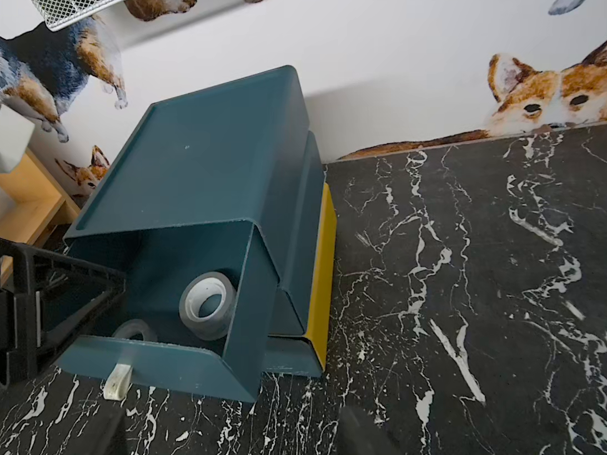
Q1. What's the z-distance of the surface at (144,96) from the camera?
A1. 623 millimeters.

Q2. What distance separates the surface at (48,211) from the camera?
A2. 660 millimeters.

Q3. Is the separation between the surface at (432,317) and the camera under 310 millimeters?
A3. No.

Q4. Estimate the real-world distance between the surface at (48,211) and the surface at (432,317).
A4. 689 millimeters.

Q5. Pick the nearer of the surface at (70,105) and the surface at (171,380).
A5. The surface at (171,380).

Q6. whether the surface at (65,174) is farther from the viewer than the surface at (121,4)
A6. Yes.

